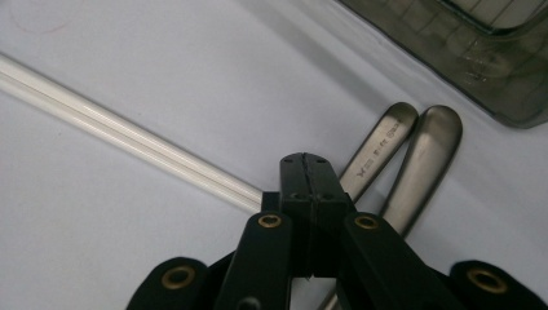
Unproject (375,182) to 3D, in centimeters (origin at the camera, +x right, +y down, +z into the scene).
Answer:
(4.1, 1.1, 11.2)

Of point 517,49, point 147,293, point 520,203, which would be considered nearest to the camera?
point 147,293

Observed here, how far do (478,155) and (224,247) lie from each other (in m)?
0.108

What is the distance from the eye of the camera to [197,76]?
0.126 metres

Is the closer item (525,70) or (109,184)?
(525,70)

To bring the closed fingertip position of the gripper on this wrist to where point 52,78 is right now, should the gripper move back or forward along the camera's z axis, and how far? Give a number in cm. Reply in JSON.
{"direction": "forward", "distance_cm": 1.9}

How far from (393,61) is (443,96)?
0.084 ft

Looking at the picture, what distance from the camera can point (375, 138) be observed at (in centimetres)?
11.3

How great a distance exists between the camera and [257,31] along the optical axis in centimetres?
12.8

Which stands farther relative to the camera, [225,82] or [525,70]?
[225,82]

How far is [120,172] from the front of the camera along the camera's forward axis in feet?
0.392

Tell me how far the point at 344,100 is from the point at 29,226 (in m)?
0.144

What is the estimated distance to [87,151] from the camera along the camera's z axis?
0.402ft

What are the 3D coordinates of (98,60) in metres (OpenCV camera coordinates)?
(-0.082, -0.045, 0.131)

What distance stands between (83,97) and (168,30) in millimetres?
50

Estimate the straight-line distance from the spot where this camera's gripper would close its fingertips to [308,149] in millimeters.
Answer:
13

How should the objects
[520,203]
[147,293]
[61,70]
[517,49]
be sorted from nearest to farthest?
[147,293], [517,49], [520,203], [61,70]

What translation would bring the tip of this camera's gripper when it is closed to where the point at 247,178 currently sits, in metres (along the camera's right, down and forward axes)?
(-0.019, 0.001, 0.003)

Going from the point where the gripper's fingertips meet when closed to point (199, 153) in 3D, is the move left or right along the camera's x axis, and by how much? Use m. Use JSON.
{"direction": "left", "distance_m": 0.040}

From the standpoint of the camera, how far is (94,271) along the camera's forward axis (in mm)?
112

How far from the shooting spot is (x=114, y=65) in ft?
0.426

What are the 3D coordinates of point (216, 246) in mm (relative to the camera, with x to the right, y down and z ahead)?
(-22, 36, 111)

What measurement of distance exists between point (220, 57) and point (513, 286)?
0.123 meters

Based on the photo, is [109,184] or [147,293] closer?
[147,293]

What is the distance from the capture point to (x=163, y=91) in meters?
0.125

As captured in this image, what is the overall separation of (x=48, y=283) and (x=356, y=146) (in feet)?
0.448

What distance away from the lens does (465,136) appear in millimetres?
113
